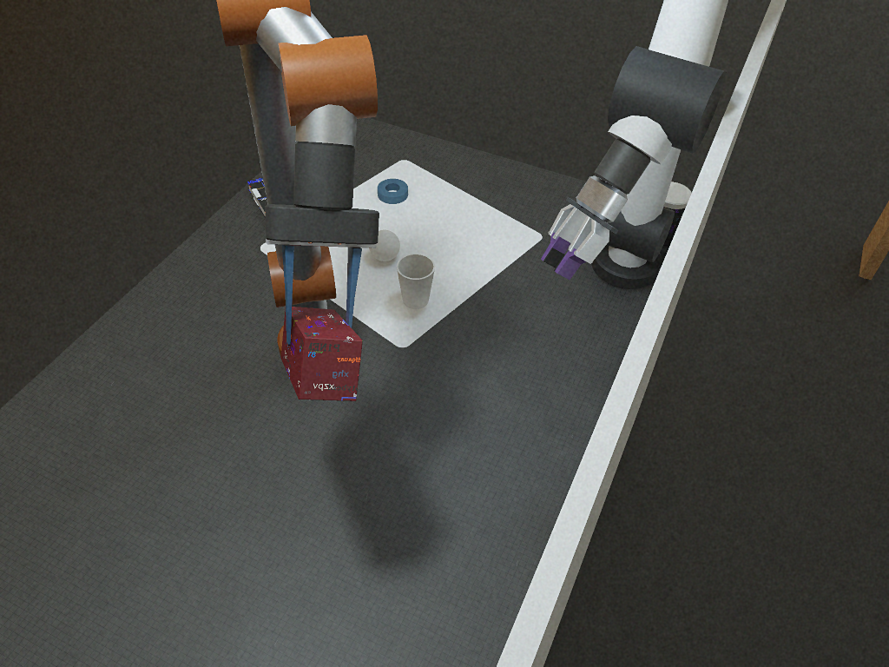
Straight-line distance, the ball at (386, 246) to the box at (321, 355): 69 cm.
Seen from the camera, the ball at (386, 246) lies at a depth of 150 cm.
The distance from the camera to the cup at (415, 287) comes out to 141 cm.
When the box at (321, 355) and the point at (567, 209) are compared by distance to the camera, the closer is the box at (321, 355).
